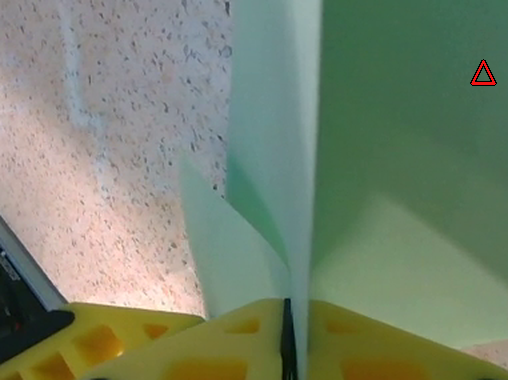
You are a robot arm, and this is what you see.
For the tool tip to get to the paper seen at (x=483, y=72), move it 3 cm right, 4 cm up and 1 cm forward.
